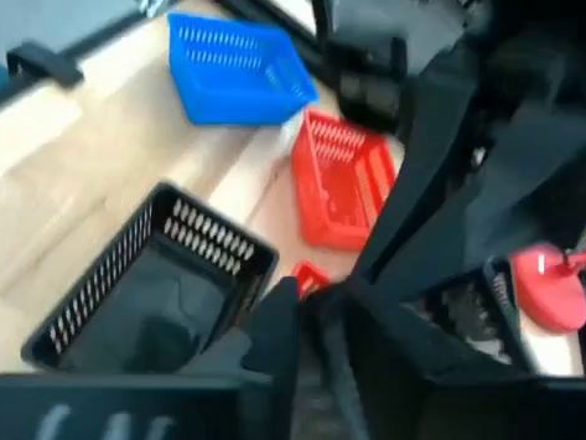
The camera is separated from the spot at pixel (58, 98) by 14.2 inches.
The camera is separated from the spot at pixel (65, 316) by 9.3 inches.
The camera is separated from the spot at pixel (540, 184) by 4.8 inches.
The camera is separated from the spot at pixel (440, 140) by 5.6 inches.
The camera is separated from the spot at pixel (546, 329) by 21.3 inches.
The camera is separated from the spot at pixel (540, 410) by 1.5 inches.
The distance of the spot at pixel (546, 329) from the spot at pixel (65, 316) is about 22.5 inches.
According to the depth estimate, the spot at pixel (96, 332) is 10.8 inches from the camera.
